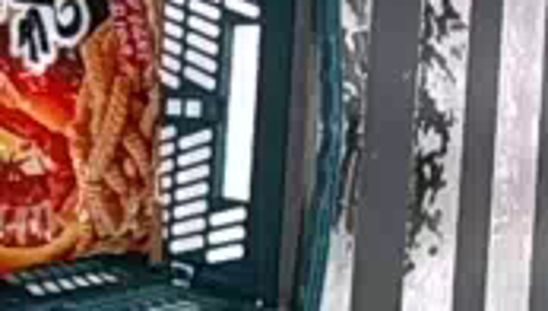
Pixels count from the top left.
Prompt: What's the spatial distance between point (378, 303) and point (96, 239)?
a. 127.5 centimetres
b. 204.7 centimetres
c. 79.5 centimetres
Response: b. 204.7 centimetres

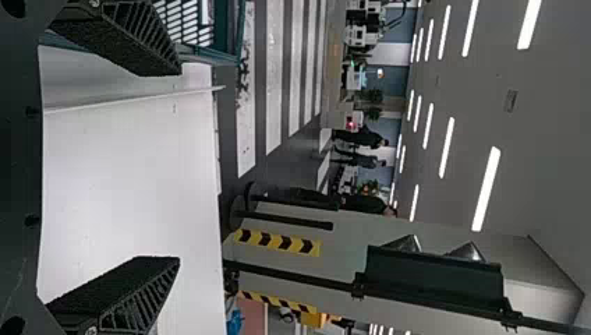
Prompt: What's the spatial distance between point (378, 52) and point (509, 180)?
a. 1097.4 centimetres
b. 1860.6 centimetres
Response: a. 1097.4 centimetres

